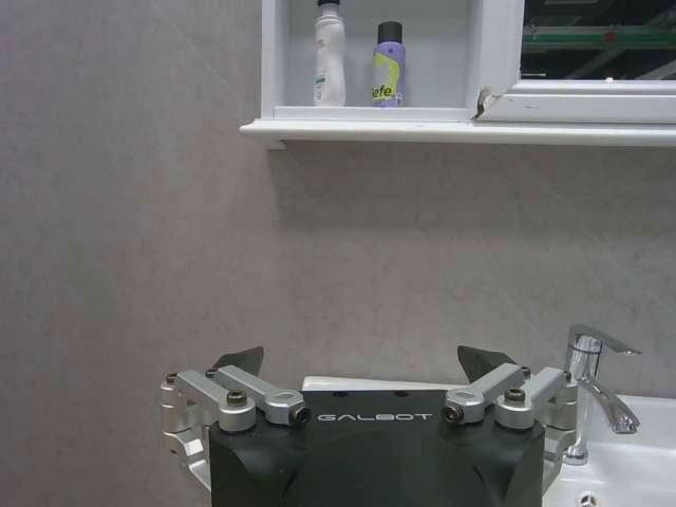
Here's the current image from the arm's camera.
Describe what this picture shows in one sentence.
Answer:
A black and silver robot gripper marked GALBOT is in front of a grey wall, with a white sink and chrome tap on the right and a white cabinet above holding a white bottle and a purple bottle with a black cap on its open shelf.
Is pixel column 554, row 335 more remote from the camera than pixel column 343, row 121?
Answer:
Yep
need distance the purple bottle seen at column 388, row 66 to the white bottle seen at column 330, row 54
(in cm) No need to be exact. Just the number.
Answer:
8
